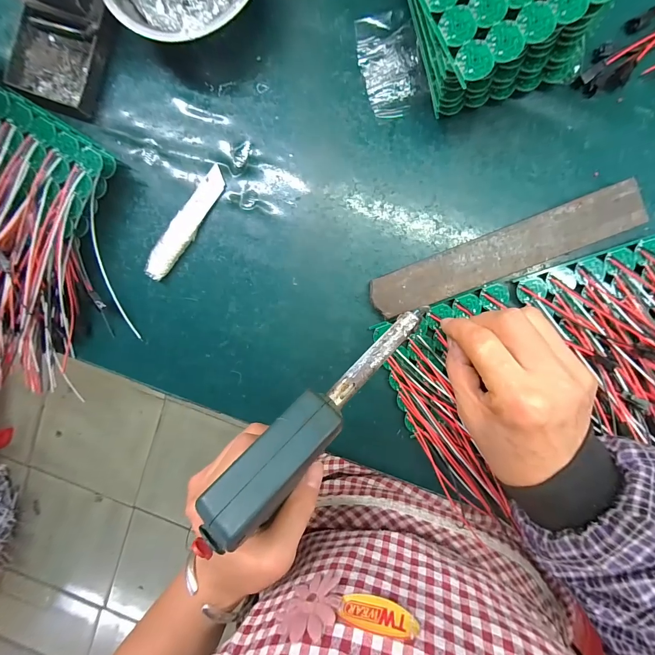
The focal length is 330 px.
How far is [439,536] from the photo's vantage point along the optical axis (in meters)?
0.29

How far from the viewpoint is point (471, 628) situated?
0.18 metres

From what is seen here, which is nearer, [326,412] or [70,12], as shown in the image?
[326,412]

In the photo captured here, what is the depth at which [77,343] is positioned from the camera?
0.29 m

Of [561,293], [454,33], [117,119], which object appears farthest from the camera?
[117,119]

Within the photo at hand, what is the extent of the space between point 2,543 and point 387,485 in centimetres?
157.4

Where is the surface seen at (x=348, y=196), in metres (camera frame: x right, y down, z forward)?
(0.017, -0.106, 0.264)

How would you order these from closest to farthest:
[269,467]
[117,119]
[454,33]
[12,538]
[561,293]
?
[269,467]
[454,33]
[561,293]
[117,119]
[12,538]

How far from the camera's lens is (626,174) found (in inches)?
9.73

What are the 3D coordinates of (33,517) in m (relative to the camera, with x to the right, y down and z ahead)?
(-1.079, 0.696, 1.194)

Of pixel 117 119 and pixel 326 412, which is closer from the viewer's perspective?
pixel 326 412

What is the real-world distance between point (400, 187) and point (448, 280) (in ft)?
0.28

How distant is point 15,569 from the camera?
4.069ft

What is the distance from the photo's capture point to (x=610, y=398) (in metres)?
0.23

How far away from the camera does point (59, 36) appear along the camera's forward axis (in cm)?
26.8

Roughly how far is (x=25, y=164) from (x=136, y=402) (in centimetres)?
98.8

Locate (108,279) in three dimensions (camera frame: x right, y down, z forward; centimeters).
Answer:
(-18.6, -4.1, 27.6)

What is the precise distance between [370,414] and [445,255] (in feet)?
0.47

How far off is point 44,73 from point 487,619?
0.50 m

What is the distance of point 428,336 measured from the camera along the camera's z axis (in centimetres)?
26.0

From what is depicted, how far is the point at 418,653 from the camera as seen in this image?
0.521 feet

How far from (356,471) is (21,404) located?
1.29 metres

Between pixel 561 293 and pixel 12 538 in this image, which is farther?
pixel 12 538
